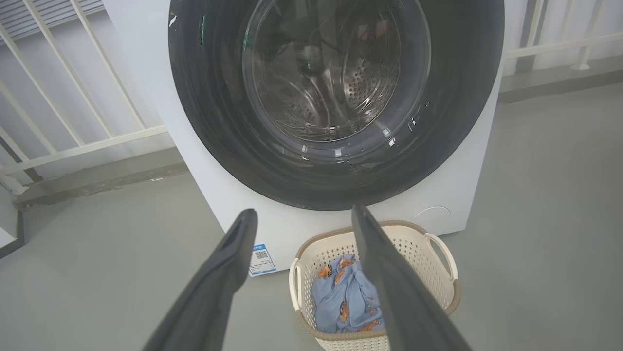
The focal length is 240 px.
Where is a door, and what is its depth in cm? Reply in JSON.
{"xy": [209, 126], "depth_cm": 36.9}
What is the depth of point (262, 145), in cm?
40.8
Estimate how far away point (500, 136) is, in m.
0.98
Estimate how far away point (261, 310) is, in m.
0.56
